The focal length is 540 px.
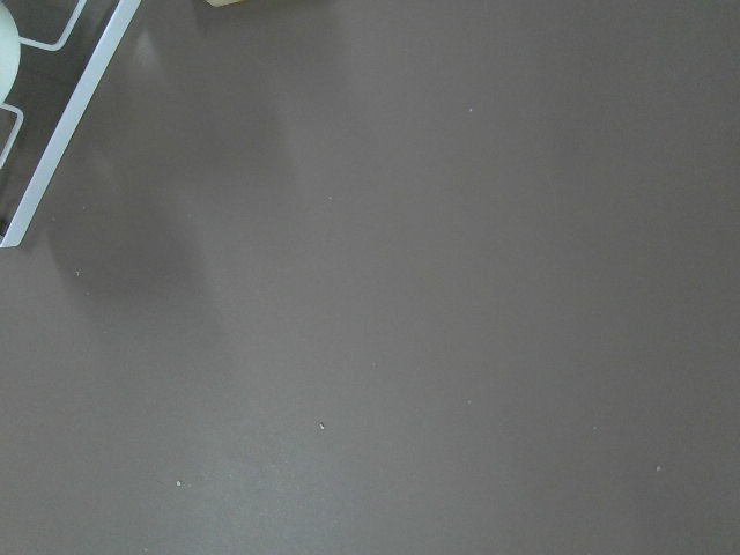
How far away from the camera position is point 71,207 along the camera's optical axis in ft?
1.139

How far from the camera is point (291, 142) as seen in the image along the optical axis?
0.315 meters

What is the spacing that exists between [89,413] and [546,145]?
0.340 meters

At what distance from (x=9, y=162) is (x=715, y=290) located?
42.9 centimetres

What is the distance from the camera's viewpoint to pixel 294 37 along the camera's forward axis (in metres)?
0.306

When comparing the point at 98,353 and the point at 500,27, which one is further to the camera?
the point at 98,353

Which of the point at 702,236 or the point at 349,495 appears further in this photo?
the point at 349,495

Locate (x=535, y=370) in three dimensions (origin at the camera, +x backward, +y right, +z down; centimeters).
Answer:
(-30.9, 9.5, 5.2)

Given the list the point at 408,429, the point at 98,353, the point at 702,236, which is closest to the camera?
the point at 702,236

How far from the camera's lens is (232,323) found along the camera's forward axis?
0.339 metres

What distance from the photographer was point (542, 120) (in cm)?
28.9

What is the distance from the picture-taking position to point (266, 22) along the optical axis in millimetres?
307

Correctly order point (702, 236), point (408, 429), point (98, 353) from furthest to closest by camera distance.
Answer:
1. point (98, 353)
2. point (408, 429)
3. point (702, 236)

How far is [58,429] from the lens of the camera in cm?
37.5

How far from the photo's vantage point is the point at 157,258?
0.341m

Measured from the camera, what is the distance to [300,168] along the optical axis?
12.46 inches

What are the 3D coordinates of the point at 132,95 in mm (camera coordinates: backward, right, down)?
(-328, -145, -113)

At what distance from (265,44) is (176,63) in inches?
2.23

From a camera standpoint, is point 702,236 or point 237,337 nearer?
point 702,236

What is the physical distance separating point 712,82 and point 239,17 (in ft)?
0.843

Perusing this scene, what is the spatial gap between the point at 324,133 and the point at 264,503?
0.240m

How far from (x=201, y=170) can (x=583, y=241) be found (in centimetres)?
22.6

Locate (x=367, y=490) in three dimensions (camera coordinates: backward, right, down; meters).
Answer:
(-0.339, -0.002, 0.133)
